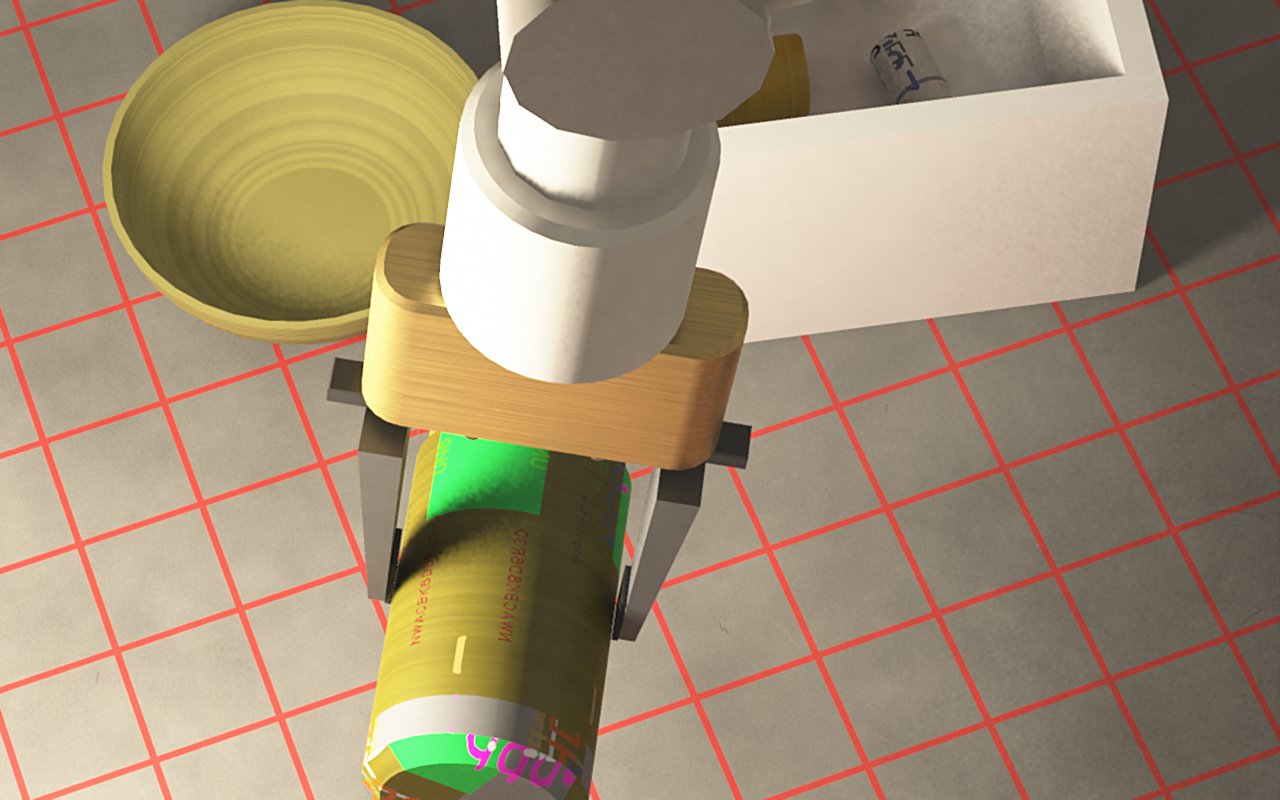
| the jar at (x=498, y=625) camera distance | 1.06 m |
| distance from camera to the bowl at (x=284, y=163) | 1.41 m |
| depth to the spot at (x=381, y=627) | 1.32 m |
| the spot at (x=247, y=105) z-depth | 1.41 m |
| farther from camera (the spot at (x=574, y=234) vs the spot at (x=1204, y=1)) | The spot at (x=1204, y=1) |
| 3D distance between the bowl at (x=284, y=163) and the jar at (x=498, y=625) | 0.39 m |
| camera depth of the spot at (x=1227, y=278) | 1.39 m |
